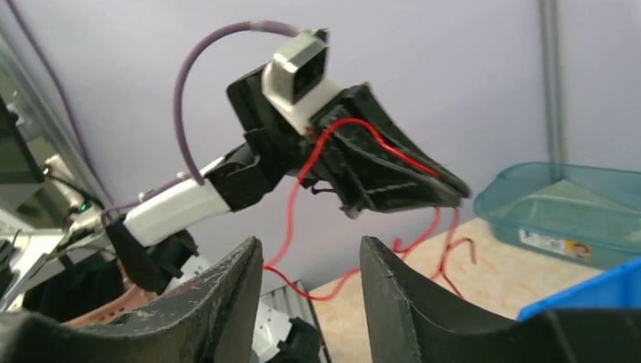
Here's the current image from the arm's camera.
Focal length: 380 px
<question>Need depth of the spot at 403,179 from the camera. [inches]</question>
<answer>12.1 in or so.</answer>
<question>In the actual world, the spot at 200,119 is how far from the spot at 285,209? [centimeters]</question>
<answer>That's roughly 26.8 cm.</answer>
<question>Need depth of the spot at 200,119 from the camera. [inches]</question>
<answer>Roughly 29.8 in from the viewpoint.</answer>
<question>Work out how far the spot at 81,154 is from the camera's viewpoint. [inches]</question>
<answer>Looks like 28.3 in.</answer>
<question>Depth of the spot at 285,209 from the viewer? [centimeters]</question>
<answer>Depth: 87.2 cm.</answer>
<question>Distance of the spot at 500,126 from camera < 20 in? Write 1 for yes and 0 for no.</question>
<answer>0</answer>
